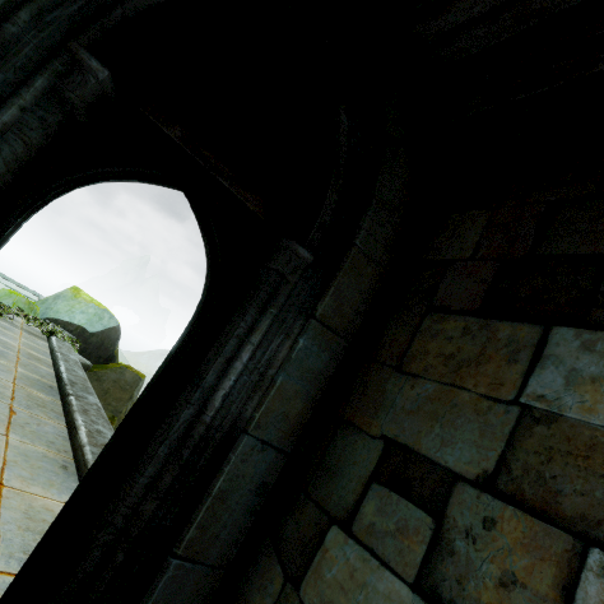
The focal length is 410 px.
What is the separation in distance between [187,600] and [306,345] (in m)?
1.44

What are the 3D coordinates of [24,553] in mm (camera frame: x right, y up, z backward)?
(-2020, -1865, -3214)

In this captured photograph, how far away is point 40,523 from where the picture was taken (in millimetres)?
3700

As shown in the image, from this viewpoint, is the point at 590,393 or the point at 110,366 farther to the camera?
the point at 110,366

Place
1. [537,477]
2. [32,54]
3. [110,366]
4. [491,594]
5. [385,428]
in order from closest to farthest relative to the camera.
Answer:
[491,594] < [537,477] < [32,54] < [385,428] < [110,366]

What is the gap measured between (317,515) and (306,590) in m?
0.36

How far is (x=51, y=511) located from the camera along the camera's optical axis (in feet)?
13.0

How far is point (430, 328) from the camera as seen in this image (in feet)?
8.43

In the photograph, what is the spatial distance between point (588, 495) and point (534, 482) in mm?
202

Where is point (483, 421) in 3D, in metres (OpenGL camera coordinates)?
(0.92, -0.60, -1.96)

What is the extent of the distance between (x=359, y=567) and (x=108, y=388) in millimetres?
17153

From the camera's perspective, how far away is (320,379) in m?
2.51

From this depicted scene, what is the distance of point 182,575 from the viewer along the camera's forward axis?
2.13m

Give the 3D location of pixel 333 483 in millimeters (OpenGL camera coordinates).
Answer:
(201, -1090, -2430)

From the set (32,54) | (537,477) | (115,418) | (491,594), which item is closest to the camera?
(491,594)

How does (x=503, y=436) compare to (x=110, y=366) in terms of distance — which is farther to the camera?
(x=110, y=366)

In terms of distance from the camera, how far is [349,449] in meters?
2.49

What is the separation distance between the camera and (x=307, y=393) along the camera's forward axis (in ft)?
8.08

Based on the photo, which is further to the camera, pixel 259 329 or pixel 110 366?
pixel 110 366

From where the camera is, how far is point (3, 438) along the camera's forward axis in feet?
16.2

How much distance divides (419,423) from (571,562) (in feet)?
3.01

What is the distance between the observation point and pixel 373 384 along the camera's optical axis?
2.65 meters

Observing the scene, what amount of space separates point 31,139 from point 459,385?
7.68ft
